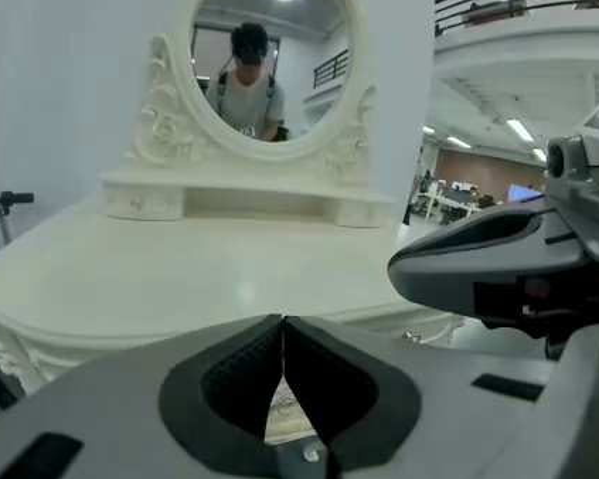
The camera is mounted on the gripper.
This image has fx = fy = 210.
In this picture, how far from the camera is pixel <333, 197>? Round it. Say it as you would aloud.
Fifty-four centimetres.
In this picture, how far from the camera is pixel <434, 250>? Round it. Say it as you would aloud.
Twelve centimetres.
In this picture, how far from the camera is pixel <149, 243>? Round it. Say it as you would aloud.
Thirty-one centimetres.
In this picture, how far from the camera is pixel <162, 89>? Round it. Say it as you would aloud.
Thirty-six centimetres.
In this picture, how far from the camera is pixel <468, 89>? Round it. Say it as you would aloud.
Two hundred forty-three centimetres.
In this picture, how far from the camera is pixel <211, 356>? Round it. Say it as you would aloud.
Seven centimetres.
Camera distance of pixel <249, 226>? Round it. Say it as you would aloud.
Forty-six centimetres.
